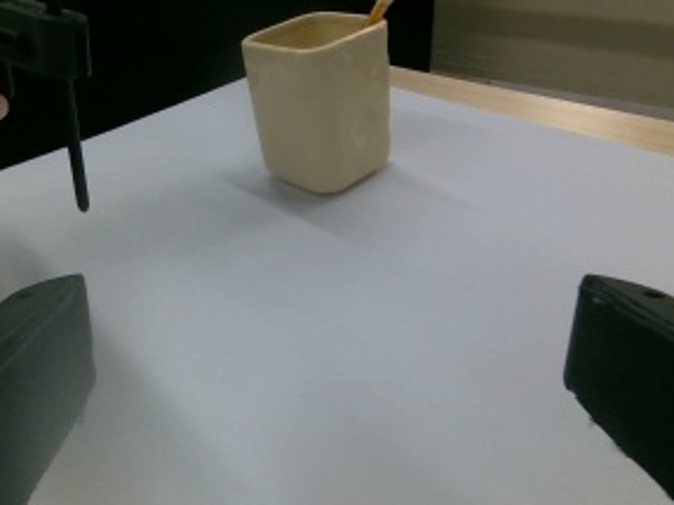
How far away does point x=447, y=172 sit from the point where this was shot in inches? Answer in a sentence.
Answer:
Point x=447, y=172 sits about 15.6 inches away.
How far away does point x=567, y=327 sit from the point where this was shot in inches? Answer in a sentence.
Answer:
Point x=567, y=327 sits about 10.4 inches away.
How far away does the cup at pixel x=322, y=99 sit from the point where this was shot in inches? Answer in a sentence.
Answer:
The cup at pixel x=322, y=99 sits about 13.2 inches away.
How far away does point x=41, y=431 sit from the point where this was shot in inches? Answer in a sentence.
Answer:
Point x=41, y=431 sits about 2.5 inches away.
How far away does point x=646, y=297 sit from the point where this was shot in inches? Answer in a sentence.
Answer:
Point x=646, y=297 sits about 3.3 inches away.
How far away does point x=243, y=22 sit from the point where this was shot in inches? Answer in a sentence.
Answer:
Point x=243, y=22 sits about 39.1 inches away.
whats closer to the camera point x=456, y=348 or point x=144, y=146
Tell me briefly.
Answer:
Point x=456, y=348, I think.
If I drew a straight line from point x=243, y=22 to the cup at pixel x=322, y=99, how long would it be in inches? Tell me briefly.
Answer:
Around 30.2 inches, point to point.
